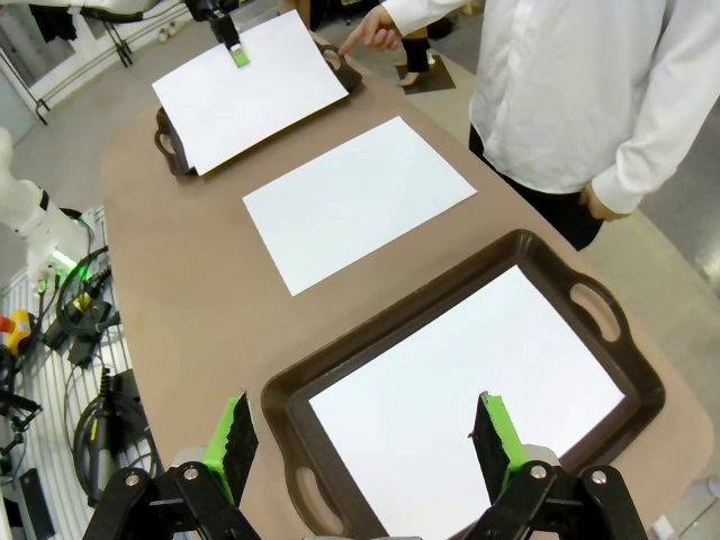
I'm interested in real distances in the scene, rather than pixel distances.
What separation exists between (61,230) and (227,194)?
1.548 ft

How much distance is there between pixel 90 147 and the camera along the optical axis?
2.43m

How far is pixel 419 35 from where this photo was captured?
5.914ft

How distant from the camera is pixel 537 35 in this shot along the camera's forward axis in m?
0.47

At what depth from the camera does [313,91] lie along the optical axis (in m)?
0.68

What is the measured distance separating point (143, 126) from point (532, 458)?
38.91 inches

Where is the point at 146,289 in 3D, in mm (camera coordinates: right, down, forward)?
(-335, 16, 569)

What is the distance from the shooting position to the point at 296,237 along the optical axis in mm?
565

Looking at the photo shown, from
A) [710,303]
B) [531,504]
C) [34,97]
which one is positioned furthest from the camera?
[34,97]

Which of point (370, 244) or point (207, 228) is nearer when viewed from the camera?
point (370, 244)

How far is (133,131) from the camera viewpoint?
80.3cm

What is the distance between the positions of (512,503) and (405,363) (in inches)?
14.61

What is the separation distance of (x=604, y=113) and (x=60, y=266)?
1104 mm

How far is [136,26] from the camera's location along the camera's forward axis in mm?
3003

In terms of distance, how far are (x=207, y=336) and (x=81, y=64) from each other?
4.24 meters

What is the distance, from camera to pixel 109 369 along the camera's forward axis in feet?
2.12

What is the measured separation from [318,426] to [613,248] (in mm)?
1445

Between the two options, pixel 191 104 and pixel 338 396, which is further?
pixel 191 104

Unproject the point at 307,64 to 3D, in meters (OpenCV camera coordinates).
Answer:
(-0.101, -0.393, 0.667)

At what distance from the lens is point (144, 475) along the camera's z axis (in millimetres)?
86

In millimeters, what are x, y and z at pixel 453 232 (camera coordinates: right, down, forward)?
(121, -62, 527)

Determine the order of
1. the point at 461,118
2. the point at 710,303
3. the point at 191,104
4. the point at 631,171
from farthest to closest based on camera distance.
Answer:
the point at 461,118
the point at 710,303
the point at 191,104
the point at 631,171
